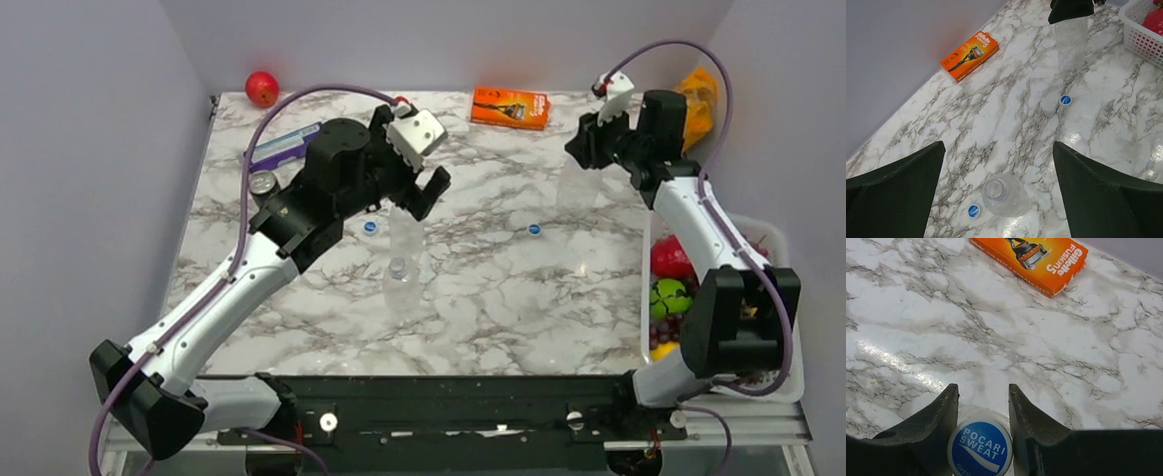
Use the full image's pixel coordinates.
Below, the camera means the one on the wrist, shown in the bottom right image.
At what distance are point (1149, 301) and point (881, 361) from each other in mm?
441

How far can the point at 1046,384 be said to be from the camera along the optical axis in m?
0.35

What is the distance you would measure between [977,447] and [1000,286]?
32.9 cm

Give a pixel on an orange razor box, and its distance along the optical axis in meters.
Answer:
(1027, 249), 0.387 meters

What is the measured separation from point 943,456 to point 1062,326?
1.039 feet

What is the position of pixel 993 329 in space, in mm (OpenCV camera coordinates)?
(-17, -43, 369)

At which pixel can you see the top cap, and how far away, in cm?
(979, 452), 9.9 cm

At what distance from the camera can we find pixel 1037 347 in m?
0.36

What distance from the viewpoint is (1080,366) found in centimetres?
36.2

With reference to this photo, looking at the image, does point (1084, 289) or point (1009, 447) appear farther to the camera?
point (1084, 289)

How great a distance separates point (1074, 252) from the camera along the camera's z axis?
0.39 metres

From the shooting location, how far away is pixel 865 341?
350 mm

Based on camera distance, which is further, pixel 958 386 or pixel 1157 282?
pixel 1157 282

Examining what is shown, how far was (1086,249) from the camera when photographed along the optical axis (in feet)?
1.28

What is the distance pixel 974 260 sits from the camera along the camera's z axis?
15.73 inches

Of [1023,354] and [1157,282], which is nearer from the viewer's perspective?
[1023,354]

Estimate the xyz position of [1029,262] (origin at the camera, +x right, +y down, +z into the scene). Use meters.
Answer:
(0.040, -0.153, 0.383)

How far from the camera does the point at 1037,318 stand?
1.242 ft

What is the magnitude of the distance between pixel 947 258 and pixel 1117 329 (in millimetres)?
302
